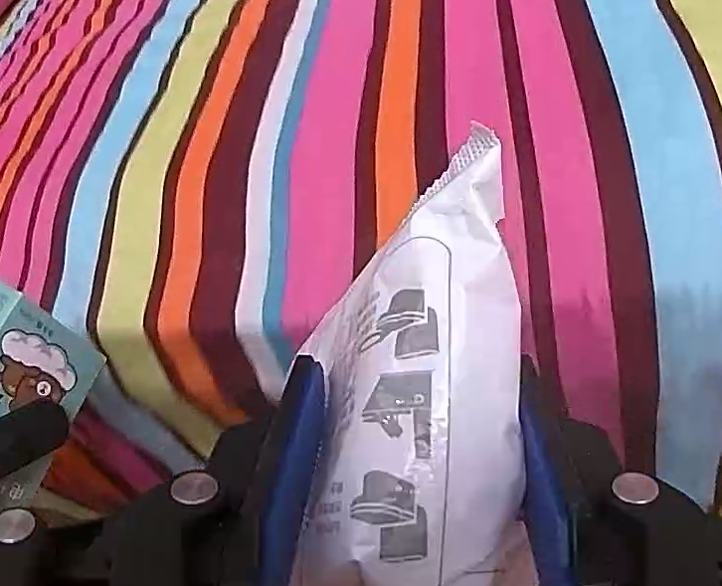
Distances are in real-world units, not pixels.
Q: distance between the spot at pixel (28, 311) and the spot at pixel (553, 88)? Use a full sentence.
The straight-line distance between the spot at pixel (28, 311) and the spot at pixel (553, 88) is 8.1 inches.
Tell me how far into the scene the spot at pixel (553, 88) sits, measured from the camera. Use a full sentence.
Measured from the camera, the spot at pixel (553, 88) is 8.6 inches away.
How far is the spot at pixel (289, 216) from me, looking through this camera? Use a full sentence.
The z-distance from the camera to the spot at pixel (289, 216) is 9.5 inches.
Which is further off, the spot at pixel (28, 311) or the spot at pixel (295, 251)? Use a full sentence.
Depth comparison of the spot at pixel (28, 311) and the spot at pixel (295, 251): the farther is the spot at pixel (295, 251).
